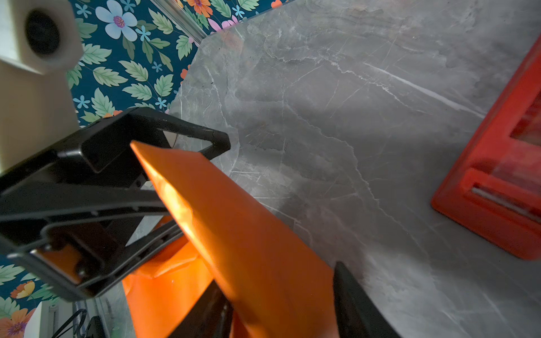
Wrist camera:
Left or right: which way must the jaws travel to line up with the red tape dispenser? -> right
